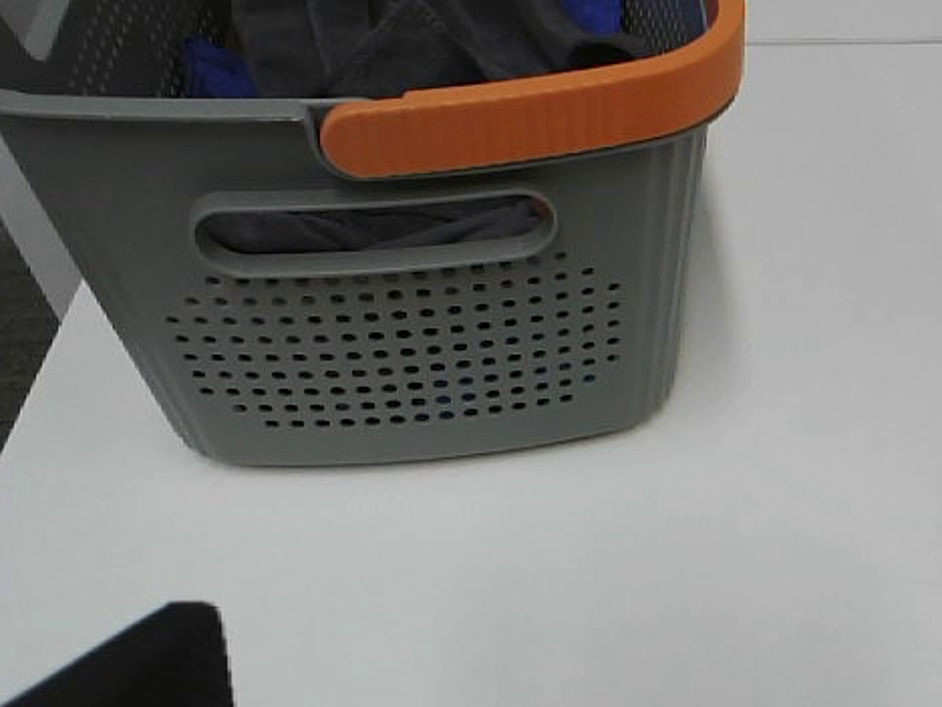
Input: What is the remaining forward travel for the fingers to reach the towel at (395,39)? (in cm) Round it.
Output: 39
Input: The towel at (395,39), left or right of the fingertips, and how much? (in cm) Round it.
Output: 10 to the left
Input: in gripper frame, up/down to the towel at (395,39)? (in cm) Round it.
Output: 7 up
